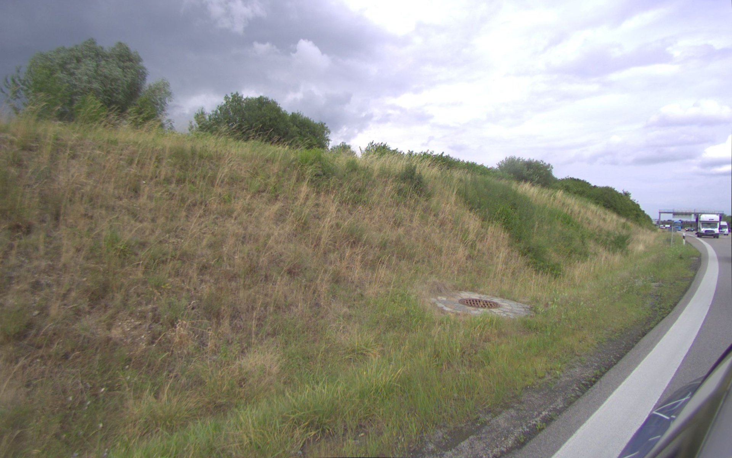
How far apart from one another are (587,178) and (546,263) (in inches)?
2684

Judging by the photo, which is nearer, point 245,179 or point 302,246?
point 302,246

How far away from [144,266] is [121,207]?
57.3 inches

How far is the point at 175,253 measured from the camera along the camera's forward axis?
599 centimetres

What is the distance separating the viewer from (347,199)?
34.3ft

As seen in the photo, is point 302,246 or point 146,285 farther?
point 302,246

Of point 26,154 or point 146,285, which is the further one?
point 26,154

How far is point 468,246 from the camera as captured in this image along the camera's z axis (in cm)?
1183

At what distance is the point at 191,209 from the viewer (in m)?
7.17

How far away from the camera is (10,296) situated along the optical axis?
4406 mm

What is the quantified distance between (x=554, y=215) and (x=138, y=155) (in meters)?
19.4

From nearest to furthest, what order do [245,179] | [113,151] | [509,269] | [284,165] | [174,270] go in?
[174,270] → [113,151] → [245,179] → [284,165] → [509,269]

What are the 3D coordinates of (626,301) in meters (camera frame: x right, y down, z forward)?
(5.32, 1.48, 7.59)

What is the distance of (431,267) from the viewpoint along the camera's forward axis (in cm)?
902

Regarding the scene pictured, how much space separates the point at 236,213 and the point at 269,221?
702 mm

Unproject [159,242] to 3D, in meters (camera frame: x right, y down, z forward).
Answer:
(-3.07, 0.27, 5.74)

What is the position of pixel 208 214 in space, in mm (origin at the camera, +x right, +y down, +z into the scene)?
(-2920, -192, 7253)

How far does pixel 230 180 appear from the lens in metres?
8.70

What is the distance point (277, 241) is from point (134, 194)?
2.65m

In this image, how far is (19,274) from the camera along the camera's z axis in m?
4.69

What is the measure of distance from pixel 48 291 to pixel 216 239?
7.85ft

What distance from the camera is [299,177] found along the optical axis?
10382 mm

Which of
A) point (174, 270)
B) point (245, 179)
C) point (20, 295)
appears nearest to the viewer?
point (20, 295)
